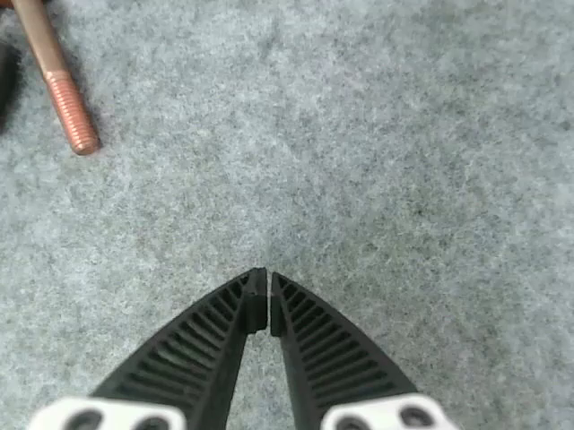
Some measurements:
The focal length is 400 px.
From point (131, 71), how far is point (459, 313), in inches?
approx. 5.7 in
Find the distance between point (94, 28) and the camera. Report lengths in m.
approx. 0.155 m
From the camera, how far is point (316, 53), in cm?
approx. 14.7 cm
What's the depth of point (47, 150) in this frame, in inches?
approx. 6.0 in
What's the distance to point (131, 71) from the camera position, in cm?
approx. 15.2 cm
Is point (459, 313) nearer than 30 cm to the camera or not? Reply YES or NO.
YES
